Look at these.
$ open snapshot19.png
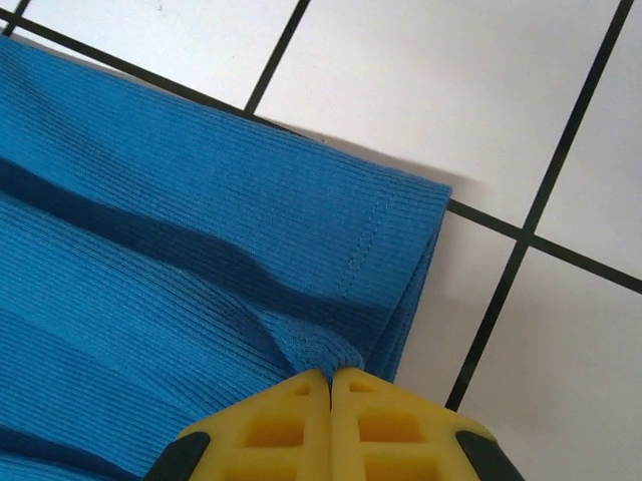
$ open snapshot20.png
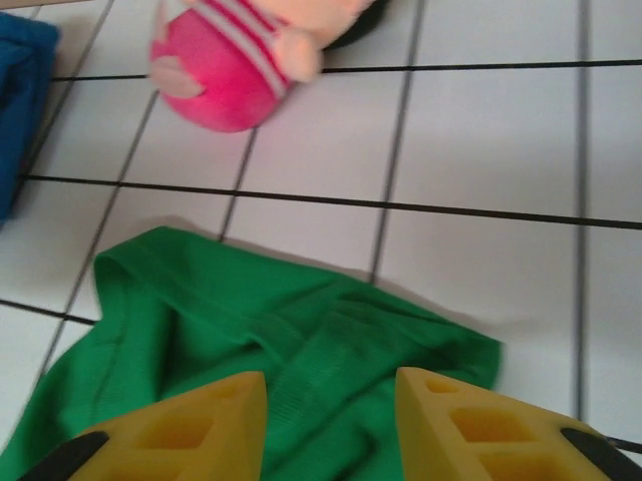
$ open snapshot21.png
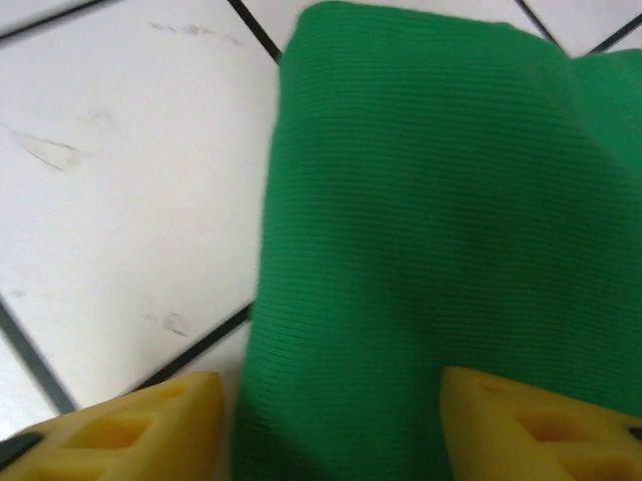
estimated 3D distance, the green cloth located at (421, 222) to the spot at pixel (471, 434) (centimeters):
4.5
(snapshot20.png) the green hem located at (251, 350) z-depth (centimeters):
21.0
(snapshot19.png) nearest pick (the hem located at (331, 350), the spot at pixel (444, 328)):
hem located at (331, 350)
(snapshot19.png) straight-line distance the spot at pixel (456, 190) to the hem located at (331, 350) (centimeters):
6.6
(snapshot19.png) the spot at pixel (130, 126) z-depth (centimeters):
13.3
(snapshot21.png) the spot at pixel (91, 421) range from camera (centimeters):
6.9
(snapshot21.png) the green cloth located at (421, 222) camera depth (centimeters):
9.2
